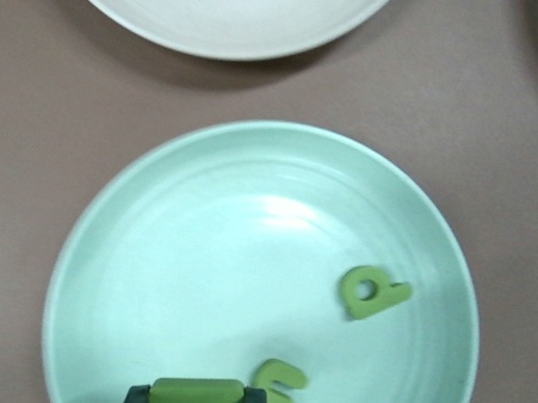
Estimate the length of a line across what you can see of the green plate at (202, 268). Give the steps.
True span ≈ 19.4 cm
Opposite edges: (58, 262), (476, 320)
Apparent span = √((476 − 58)² + (320 − 262)²) = 422 px
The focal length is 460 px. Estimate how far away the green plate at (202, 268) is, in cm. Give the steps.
Depth = focal length × true span / apparent span = 460 × 19.4 / 422 = 21.1 cm
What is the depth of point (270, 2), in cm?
23.2
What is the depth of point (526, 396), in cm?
24.5
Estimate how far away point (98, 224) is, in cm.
20.7
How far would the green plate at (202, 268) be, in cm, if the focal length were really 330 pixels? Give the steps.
Depth = focal length × true span / apparent span = 330 × 19.4 / 422 = 15.2 cm
